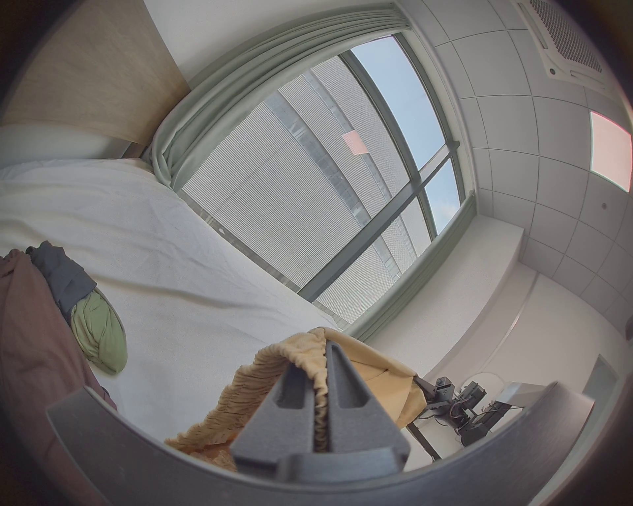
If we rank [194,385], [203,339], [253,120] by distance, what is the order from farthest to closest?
1. [253,120]
2. [203,339]
3. [194,385]

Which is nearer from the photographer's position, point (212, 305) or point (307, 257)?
point (212, 305)

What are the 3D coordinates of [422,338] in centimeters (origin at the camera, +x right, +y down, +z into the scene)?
(119.3, 95.5, 159.9)

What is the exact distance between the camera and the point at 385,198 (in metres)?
1.56

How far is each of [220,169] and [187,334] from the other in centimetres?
101.0

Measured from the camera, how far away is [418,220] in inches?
68.68

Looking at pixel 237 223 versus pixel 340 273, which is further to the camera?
pixel 340 273

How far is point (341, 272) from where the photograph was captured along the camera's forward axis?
1.50m

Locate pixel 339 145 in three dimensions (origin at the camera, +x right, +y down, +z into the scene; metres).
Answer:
(0.184, -0.834, 1.181)

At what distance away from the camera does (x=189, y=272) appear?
495 millimetres

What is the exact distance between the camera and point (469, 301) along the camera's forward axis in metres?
1.49

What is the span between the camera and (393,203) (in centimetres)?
155.0

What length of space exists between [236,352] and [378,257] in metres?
1.54

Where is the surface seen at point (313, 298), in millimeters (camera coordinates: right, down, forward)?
(-17, 410, 1495)

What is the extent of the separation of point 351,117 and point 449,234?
1.81 m

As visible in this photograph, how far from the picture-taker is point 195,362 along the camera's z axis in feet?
0.94

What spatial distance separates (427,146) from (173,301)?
7.875ft

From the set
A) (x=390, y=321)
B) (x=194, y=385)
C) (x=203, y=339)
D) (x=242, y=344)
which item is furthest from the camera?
(x=390, y=321)

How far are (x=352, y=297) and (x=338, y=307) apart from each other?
0.18 meters

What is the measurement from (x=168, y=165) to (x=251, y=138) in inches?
20.86

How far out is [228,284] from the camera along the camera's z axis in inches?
26.06

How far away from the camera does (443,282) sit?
71.53 inches

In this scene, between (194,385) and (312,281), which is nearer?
(194,385)
